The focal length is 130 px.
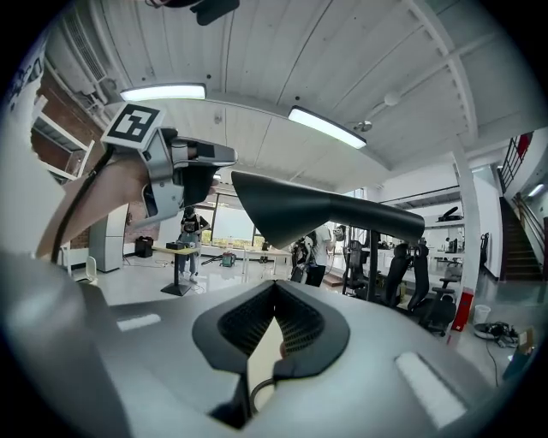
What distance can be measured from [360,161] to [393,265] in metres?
1.850

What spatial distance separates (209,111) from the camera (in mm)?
1242

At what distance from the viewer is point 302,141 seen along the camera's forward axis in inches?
69.17

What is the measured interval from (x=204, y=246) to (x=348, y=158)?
13.542 ft

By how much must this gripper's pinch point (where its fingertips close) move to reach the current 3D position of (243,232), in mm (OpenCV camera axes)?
(-967, 313, 3591)

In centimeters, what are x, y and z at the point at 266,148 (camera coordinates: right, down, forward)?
(-17.1, -120.5, 200.7)

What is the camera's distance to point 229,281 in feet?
6.839

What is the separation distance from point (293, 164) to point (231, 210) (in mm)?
2209

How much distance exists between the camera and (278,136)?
5.580 ft

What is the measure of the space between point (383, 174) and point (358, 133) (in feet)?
3.903

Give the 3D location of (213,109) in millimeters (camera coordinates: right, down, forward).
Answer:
(-781, -1372, 1209)

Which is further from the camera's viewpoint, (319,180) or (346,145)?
(319,180)

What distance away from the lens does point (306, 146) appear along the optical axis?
1869 mm

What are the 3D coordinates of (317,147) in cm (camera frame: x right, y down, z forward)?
(64.2, -115.2, 184.8)

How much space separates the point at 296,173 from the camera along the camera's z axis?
2775 mm

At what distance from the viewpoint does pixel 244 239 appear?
3.698 meters

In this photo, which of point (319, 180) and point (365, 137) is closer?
point (365, 137)

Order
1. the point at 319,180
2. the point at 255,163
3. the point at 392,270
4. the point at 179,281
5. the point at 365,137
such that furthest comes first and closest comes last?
the point at 319,180
the point at 255,163
the point at 179,281
the point at 365,137
the point at 392,270

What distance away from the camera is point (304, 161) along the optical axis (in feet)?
7.513

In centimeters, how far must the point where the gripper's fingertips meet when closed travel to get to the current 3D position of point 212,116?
205.2

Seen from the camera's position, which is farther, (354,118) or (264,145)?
(264,145)

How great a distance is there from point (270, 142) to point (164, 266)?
3.025 m

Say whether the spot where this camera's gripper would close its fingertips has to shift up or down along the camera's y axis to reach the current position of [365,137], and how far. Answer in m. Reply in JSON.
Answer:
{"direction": "up", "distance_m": 1.188}

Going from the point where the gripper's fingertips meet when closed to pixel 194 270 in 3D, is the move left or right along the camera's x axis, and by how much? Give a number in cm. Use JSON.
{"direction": "left", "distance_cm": 141.3}

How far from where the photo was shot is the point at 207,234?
353.1cm

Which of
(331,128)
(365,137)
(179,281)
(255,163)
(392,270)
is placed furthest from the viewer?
(255,163)

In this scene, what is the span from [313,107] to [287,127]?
45.9 centimetres
